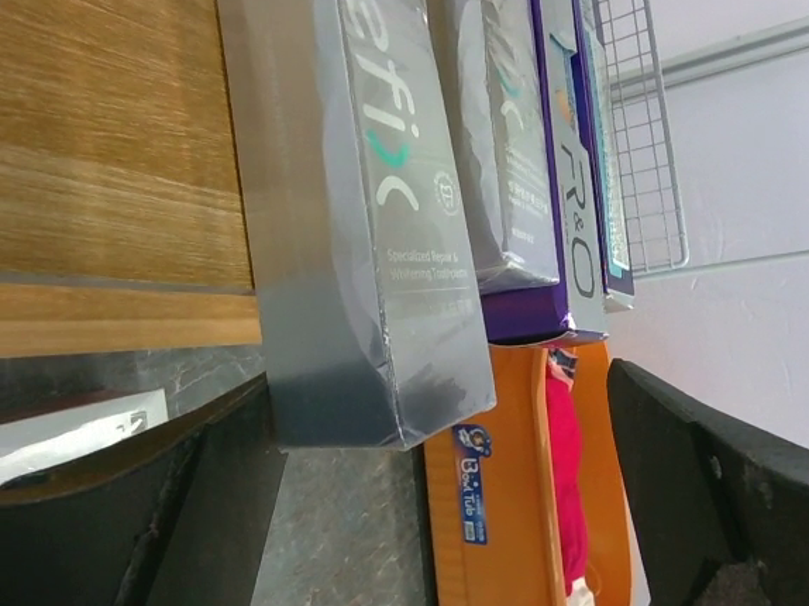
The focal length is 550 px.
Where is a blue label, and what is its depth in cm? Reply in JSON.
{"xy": [470, 438], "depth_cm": 55.4}
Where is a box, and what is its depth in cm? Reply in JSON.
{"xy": [375, 344], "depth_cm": 11.1}
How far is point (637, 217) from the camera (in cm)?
71.9
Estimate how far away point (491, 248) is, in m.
0.16
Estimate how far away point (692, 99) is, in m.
0.69
